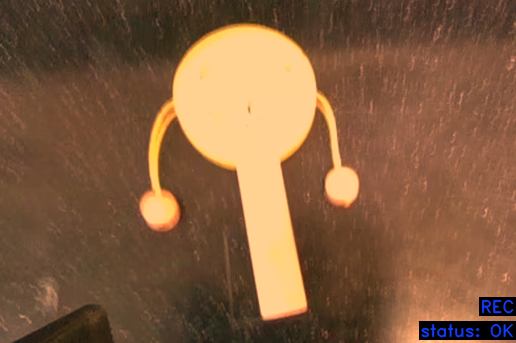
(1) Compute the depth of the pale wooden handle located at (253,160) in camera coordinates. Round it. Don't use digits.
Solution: Fifteen centimetres.
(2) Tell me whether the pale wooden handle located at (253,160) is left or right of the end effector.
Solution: Left.
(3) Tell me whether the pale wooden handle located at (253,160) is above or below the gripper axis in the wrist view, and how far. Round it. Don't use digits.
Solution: Up: one centimetre.
